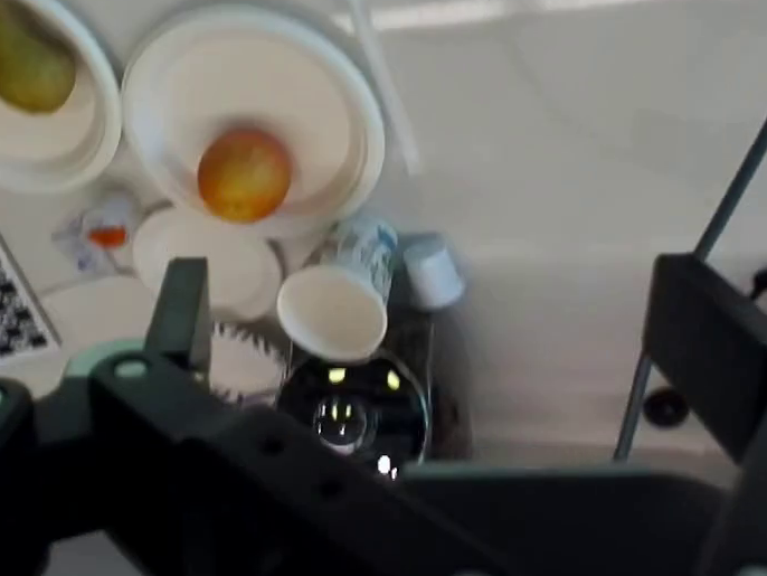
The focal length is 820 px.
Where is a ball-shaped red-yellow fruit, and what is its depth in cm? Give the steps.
Pixel: (245, 175)
Endpoints: (233, 222), (258, 124)
Span in the image = √((258 - 233)² + (222 - 124)²) = 101 px
Actual span ≈ 8.5 cm
Depth = focal length · actual span / span in the image = 820 · 8.5 / 101 = 69.0 cm
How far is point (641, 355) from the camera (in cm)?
74.5
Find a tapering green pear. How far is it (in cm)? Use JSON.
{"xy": [31, 60], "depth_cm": 67.8}
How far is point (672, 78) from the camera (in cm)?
59.1
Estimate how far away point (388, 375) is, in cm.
66.5
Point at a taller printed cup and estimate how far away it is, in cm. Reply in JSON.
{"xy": [362, 256], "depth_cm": 65.0}
